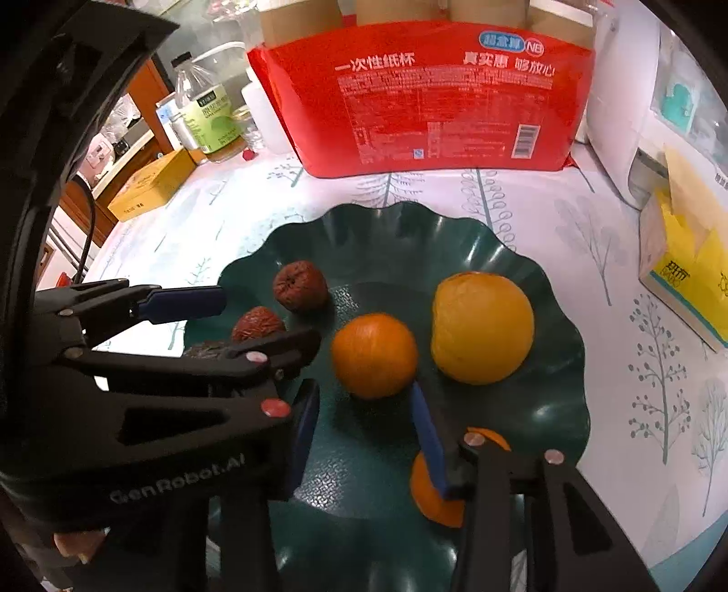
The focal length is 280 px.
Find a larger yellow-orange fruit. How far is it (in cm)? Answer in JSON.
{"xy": [482, 328], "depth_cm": 10.6}
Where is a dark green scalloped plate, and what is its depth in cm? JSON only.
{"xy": [387, 214], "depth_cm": 17.7}
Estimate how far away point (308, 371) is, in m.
0.154
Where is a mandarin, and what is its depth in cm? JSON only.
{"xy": [373, 355], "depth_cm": 11.1}
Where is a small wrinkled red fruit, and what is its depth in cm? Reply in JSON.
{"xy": [257, 323], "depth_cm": 14.5}
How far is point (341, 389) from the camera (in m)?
0.146
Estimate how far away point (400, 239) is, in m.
0.175
